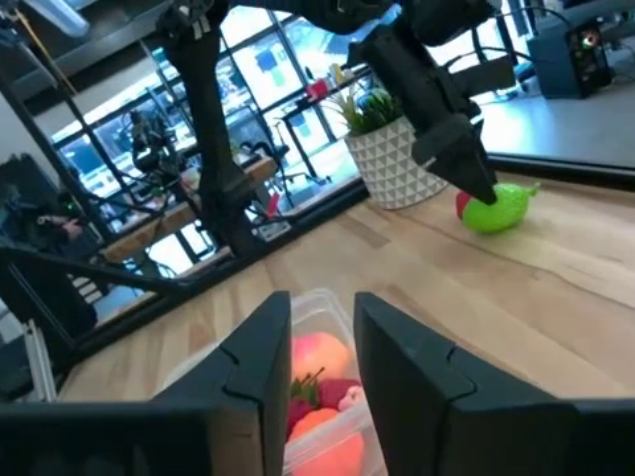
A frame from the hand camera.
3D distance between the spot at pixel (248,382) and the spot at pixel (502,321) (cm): 33
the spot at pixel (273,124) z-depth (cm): 374
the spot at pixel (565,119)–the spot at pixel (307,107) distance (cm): 196
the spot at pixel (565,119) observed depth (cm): 291
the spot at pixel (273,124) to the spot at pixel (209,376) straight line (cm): 383
